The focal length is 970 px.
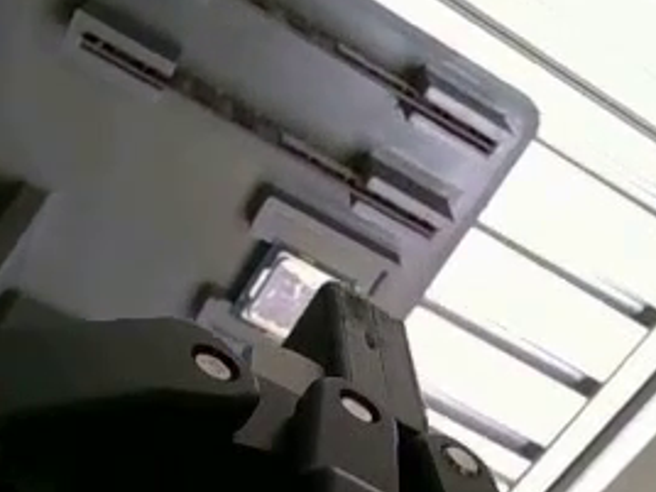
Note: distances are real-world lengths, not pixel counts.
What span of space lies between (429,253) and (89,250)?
0.427 feet

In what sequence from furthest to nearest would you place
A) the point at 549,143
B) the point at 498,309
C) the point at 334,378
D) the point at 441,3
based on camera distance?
1. the point at 498,309
2. the point at 549,143
3. the point at 441,3
4. the point at 334,378

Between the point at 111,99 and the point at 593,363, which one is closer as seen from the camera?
the point at 111,99

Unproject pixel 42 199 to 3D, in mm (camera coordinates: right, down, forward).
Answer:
(-104, -16, 356)

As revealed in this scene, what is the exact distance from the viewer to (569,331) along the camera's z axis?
15.67 inches

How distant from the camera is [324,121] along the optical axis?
35.3cm

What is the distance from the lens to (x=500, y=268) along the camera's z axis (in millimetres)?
385

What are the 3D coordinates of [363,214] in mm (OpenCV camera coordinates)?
(13, -11, 365)

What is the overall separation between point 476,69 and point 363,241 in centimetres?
7.3

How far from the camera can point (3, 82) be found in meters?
0.345

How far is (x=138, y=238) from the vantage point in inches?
14.57

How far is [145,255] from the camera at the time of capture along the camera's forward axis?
373mm

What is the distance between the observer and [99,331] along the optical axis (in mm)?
106

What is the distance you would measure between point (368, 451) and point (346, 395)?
13 mm

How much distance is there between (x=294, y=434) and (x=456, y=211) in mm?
262

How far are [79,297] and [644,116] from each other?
0.733 ft

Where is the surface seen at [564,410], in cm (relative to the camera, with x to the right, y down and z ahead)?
(10.2, 7.1, 41.5)

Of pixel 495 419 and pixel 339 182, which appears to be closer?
pixel 339 182

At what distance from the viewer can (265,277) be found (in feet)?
1.195

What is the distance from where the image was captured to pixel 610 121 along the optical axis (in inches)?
14.25

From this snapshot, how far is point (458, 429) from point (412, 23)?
0.573 ft

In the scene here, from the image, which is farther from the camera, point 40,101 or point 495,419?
point 495,419

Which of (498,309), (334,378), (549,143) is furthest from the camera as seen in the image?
(498,309)
